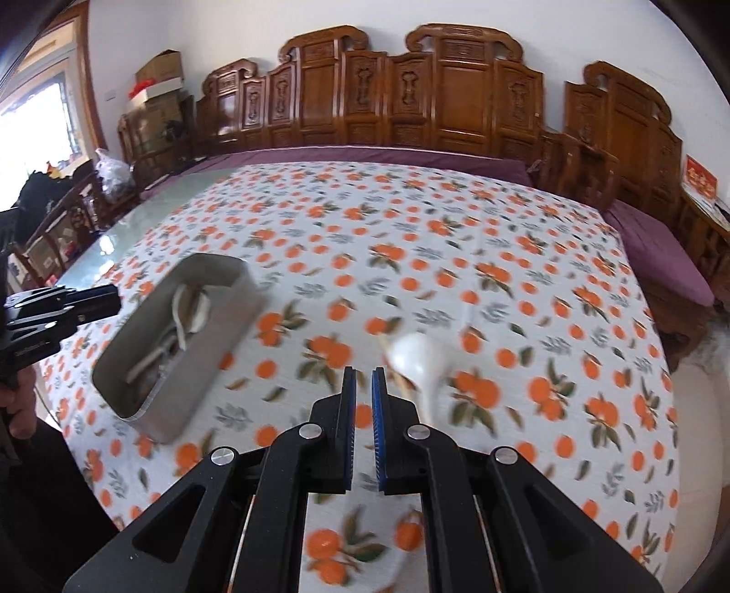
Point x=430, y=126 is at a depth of 102.3 centimeters.
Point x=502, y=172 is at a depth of 86.9 centimeters.
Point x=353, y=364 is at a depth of 24.8 centimeters.
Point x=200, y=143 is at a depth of 152.8 centimeters.
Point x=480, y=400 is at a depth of 21.3 centimeters.
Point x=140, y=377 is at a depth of 23.9 centimeters.
